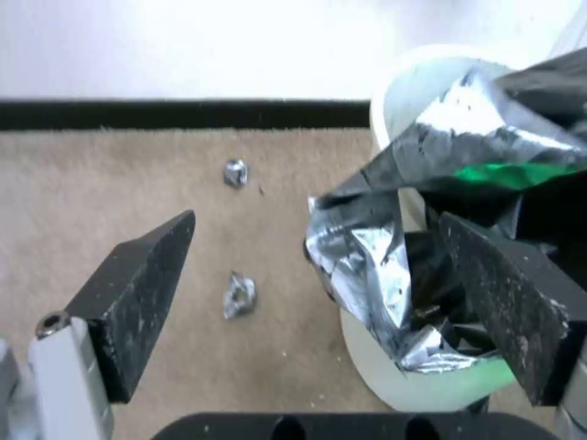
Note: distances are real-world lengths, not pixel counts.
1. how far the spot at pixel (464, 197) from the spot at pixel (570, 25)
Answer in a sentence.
The actual distance between the spot at pixel (464, 197) and the spot at pixel (570, 25) is close to 70.8 centimeters.
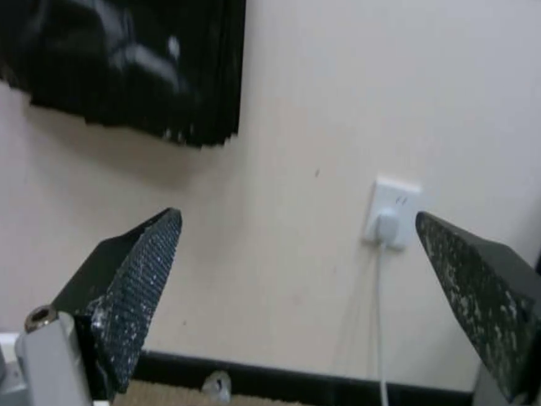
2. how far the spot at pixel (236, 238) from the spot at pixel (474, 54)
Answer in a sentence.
The actual distance between the spot at pixel (236, 238) and the spot at pixel (474, 54) is close to 43.3 centimeters.
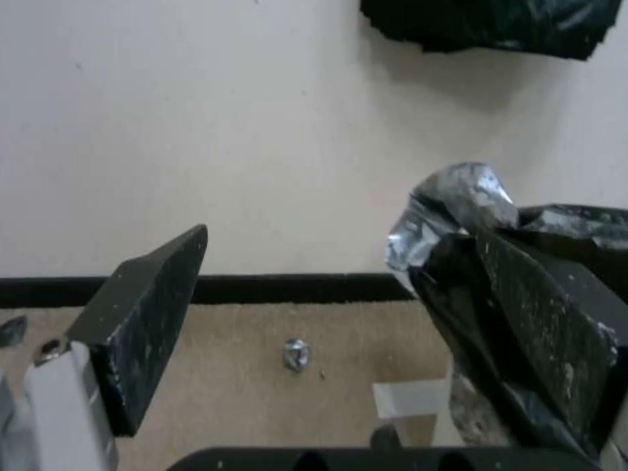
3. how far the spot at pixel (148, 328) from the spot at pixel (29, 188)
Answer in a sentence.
The actual distance between the spot at pixel (148, 328) and the spot at pixel (29, 188) is close to 65.1 centimeters.
